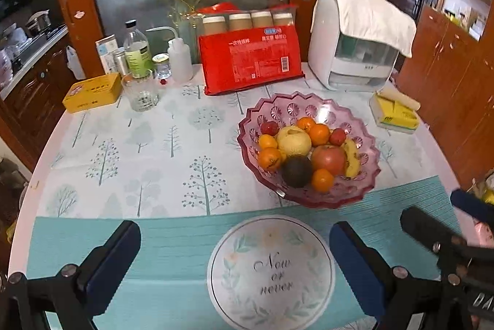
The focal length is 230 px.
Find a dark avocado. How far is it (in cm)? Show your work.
Location: (297, 169)
Edge pixels: (296, 155), (296, 187)
Apparent span = 187 − 155 = 32 px
Actual span ≈ 5.2 cm
Distance = focal length × actual span / apparent span = 230 × 5.2 / 32 = 37.4 cm
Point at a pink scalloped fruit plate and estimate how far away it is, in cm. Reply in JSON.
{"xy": [285, 110], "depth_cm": 47.6}
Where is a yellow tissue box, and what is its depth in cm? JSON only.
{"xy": [102, 90], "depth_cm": 54.0}
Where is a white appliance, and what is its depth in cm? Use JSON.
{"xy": [358, 32], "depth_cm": 41.5}
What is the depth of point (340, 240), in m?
0.096
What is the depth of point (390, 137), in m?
0.488
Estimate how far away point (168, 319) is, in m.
0.267
